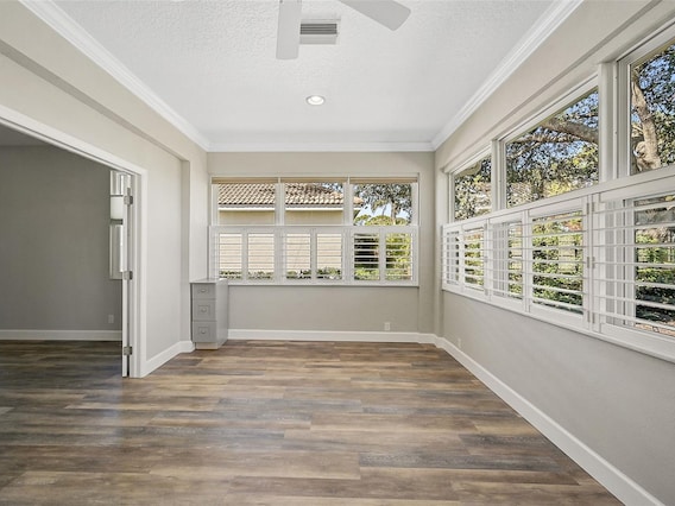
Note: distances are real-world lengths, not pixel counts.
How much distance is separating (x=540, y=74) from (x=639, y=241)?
1.28 meters

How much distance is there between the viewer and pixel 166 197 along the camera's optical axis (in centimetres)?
418

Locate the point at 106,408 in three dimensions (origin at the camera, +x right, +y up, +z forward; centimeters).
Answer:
(-177, -119, 291)

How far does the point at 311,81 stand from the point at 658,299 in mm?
2700

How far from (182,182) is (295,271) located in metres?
1.79

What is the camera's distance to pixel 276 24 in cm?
239

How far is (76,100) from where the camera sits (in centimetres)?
270

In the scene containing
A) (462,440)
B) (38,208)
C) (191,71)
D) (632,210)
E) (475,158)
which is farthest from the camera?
(38,208)

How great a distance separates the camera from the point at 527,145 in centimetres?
310

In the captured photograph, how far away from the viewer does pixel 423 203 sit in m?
5.03

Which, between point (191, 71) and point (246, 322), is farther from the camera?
point (246, 322)

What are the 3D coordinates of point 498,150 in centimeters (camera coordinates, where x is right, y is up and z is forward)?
(142, 91, 350)

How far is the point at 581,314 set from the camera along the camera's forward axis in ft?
7.78

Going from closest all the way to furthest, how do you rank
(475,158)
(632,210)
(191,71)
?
(632,210)
(191,71)
(475,158)

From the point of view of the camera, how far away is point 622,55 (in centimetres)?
205

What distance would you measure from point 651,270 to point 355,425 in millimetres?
1918

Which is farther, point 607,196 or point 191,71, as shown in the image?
point 191,71

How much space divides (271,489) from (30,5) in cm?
289

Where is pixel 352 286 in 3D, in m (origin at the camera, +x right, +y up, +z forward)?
(0.19, -0.44, 5.12)

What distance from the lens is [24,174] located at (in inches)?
197

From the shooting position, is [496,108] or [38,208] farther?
[38,208]

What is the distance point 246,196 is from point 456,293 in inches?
116

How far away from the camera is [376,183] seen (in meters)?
5.19
